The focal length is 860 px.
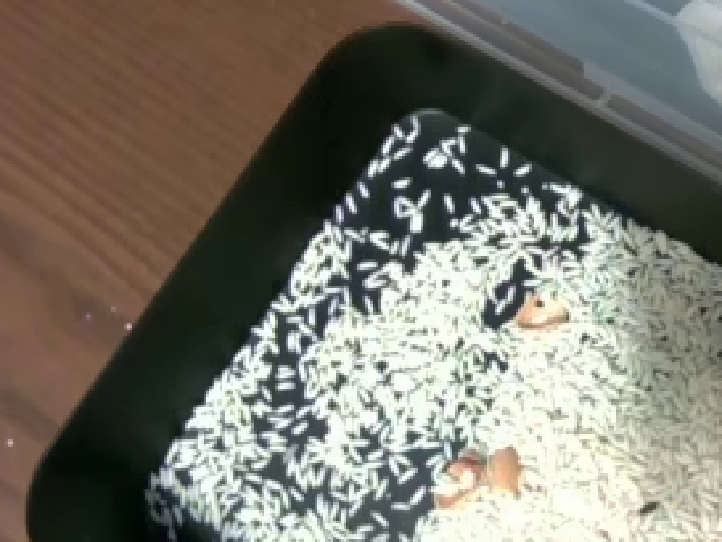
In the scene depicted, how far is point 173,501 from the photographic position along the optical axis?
0.29m

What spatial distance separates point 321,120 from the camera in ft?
0.91

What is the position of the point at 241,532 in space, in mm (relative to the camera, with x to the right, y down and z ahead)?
(-36, 82, 281)

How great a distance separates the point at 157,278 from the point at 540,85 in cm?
14.7

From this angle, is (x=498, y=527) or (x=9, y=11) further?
(x=9, y=11)

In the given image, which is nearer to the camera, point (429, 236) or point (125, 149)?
point (429, 236)

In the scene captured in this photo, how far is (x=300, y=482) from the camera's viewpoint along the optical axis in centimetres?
27.8

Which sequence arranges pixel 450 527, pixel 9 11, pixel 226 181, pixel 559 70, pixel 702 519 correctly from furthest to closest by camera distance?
pixel 9 11, pixel 226 181, pixel 559 70, pixel 450 527, pixel 702 519

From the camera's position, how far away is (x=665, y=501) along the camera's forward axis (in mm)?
236

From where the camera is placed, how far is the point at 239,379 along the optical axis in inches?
11.58

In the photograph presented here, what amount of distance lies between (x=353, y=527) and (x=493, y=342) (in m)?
0.07

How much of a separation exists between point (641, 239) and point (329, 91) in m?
0.11

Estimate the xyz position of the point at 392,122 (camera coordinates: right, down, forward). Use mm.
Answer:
(12, -50, 297)

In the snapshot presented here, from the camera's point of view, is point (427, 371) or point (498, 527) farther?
point (427, 371)

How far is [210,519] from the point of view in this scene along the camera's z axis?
0.29 m

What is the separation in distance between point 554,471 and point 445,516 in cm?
3.6

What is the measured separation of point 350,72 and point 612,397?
128 millimetres

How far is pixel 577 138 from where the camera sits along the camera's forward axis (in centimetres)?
26.4

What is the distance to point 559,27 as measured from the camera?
0.26 m

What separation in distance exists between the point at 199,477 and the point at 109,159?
0.12 m

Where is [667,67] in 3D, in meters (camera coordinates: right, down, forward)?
(0.086, -0.058, 0.232)

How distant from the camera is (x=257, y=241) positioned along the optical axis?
0.28m

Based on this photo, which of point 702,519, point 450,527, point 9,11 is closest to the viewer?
point 702,519
